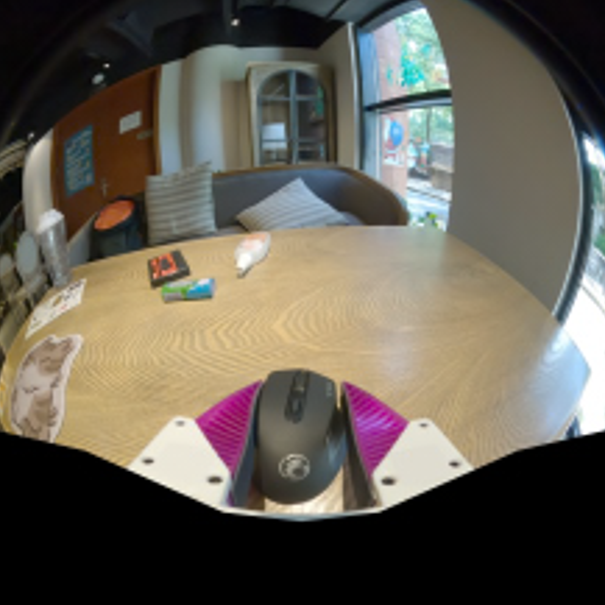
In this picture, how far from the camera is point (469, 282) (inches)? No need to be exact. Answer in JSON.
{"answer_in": 15}
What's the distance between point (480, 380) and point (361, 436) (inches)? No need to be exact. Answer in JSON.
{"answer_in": 8}
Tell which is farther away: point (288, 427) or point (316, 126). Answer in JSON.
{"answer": "point (316, 126)"}
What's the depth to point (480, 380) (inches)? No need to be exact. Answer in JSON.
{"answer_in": 8}
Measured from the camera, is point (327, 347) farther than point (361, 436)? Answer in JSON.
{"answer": true}
